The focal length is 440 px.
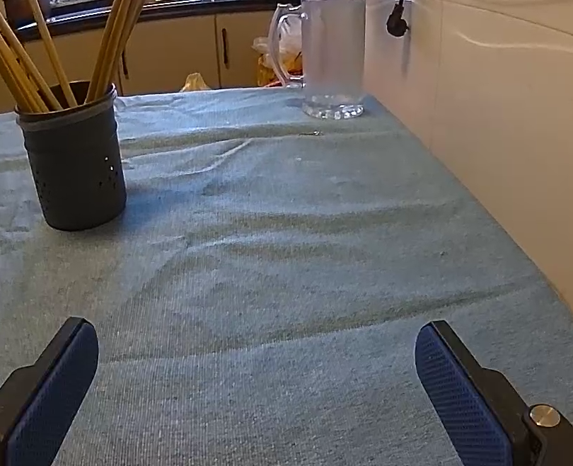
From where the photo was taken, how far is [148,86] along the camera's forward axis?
145.3 centimetres

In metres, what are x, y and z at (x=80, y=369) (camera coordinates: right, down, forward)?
(-0.052, 0.036, 0.098)

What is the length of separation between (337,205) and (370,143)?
5.48 inches

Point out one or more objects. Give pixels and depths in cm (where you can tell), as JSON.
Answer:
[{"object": "chopsticks", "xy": [42, 35]}, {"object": "holder", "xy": [72, 166], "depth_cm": 28.3}, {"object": "glass mug", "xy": [330, 61]}, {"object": "blue cloth", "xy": [264, 280], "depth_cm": 27.1}]

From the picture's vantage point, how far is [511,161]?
0.465 meters

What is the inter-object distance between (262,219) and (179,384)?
156 mm

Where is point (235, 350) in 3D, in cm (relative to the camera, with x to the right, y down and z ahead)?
(-2.6, 6.2, 22.3)

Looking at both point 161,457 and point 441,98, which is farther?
point 441,98

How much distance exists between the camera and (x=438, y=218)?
12.98 inches

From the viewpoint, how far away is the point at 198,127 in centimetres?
49.3

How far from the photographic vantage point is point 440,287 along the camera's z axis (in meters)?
0.264

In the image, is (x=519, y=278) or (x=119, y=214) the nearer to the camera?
(x=519, y=278)

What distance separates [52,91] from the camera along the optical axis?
0.306 m

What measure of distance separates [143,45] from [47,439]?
60.51 inches

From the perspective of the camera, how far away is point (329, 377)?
0.208m

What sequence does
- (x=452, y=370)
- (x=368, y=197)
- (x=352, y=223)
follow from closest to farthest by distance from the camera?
(x=452, y=370)
(x=352, y=223)
(x=368, y=197)

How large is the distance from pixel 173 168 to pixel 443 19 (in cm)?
45.4

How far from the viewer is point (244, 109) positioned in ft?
1.790
